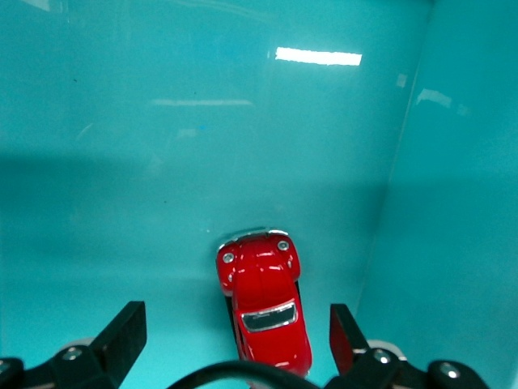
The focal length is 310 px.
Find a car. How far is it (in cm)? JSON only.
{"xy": [257, 263], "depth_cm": 19.3}
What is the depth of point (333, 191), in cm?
20.8
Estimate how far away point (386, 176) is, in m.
0.213
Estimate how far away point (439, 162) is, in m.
0.181
